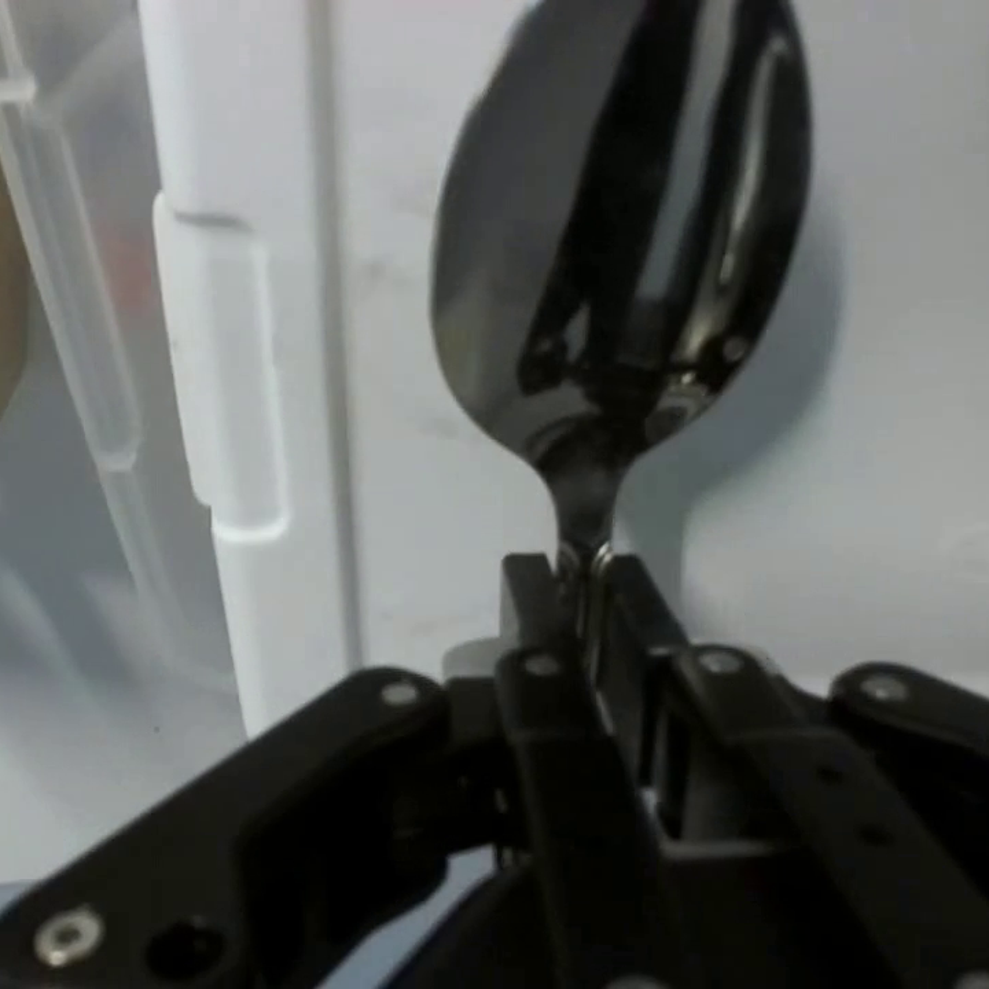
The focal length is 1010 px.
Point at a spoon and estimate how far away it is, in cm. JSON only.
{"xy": [628, 169], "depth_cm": 13.8}
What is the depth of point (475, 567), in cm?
20.0
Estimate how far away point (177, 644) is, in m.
0.215
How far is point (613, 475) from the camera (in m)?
0.163
